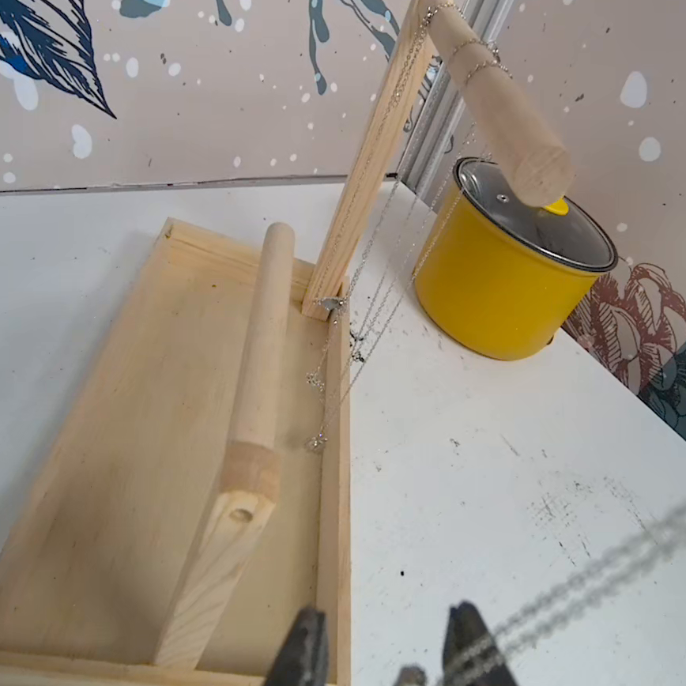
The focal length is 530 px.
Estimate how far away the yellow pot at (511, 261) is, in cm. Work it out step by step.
Physical span ≈ 14.7 cm
Edge pixels: (431, 230), (576, 304)
Span in the image = sqrt((576 - 431)^2 + (304 - 230)^2) = 163 px
Distance from the camera = focal length * physical span / span in the image = 530 * 14.7 / 163 = 47.8 cm
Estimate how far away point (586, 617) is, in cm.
35.0
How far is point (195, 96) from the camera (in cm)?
52.1
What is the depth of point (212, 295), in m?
0.422
